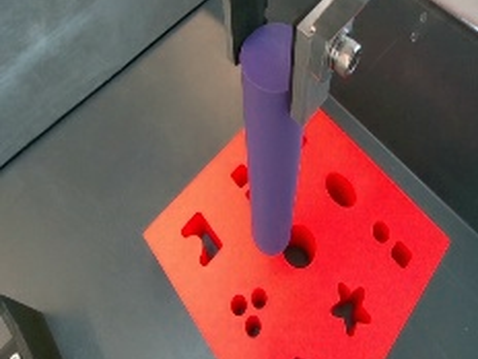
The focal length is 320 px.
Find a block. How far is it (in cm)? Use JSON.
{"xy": [392, 300], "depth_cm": 30.6}
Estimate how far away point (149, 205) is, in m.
0.402
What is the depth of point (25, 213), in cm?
39.9
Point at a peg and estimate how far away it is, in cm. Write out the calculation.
Location: (268, 147)
Edge pixels: (245, 141), (301, 137)
Size in pixels = √((301 - 245)² + (141 - 137)²) = 56 px
True size ≈ 3.1 cm
Depth = focal length × true size / size in pixels = 320 × 3.1 / 56 = 17.7 cm
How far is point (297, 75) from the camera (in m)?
0.131
